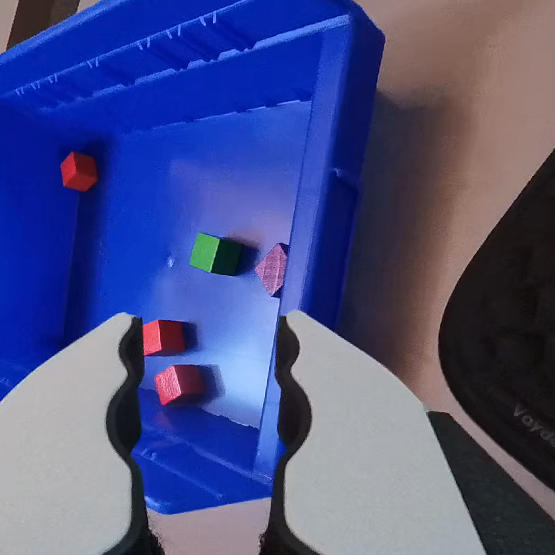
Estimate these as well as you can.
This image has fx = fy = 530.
Say how much deeper point (x=358, y=111) sits than point (x=12, y=474). [inches]
6.7
Kindly provide the distance between point (x=302, y=305) and point (x=403, y=98). [inches]
4.5
Depth estimate for point (x=283, y=423), please. [inches]
4.3
